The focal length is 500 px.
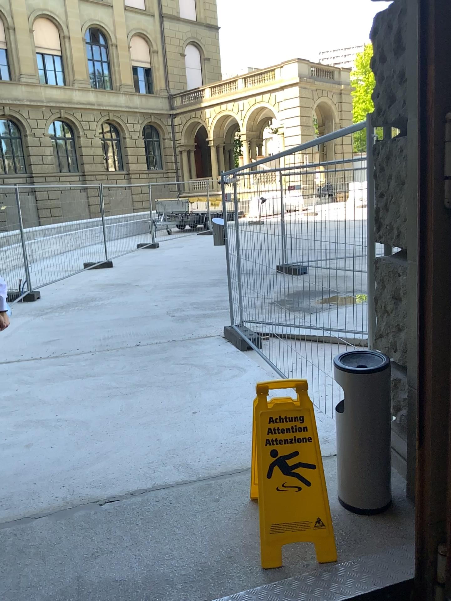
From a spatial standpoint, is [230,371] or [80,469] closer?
[80,469]

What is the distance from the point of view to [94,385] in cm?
423

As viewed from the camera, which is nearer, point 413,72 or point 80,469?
point 413,72

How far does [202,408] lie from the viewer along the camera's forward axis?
337 centimetres

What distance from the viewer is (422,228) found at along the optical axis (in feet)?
4.59

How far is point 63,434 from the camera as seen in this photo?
3.12 metres

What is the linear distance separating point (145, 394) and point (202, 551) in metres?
2.02

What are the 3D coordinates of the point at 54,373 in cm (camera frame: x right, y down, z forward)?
(-162, 75, 474)

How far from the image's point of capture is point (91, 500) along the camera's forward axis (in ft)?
7.46

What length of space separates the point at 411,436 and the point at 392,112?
3.84 ft

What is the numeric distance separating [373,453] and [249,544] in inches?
23.6

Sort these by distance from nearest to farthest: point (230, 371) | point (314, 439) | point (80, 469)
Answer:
point (314, 439)
point (80, 469)
point (230, 371)

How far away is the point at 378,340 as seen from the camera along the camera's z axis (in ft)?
8.08

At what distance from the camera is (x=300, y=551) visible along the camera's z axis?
6.04 ft

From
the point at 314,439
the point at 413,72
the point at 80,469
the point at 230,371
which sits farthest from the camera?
the point at 230,371

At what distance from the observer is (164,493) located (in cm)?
229

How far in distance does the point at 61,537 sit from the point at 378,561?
4.05ft

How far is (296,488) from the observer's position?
1.85 meters

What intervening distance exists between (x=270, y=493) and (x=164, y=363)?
3.02 metres

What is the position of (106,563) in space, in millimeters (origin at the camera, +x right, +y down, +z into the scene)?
(-442, 1005, 1861)

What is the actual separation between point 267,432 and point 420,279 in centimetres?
83

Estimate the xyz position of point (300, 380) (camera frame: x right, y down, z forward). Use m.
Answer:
(0.29, 0.33, 1.91)
